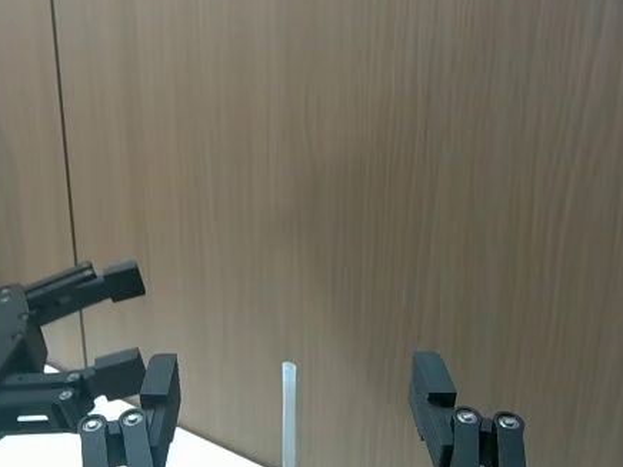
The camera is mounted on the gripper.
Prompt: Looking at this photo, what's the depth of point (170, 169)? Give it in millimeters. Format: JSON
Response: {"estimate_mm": 547}

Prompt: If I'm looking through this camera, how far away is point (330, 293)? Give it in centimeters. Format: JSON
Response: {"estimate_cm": 47.8}

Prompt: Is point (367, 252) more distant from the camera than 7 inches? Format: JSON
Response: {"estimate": true}

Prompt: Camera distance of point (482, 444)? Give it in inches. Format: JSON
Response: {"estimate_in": 5.5}

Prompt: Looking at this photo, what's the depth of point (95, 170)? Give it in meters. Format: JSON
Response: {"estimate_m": 0.610}

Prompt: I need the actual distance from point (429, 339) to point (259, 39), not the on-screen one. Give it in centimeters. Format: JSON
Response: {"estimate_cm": 27.6}

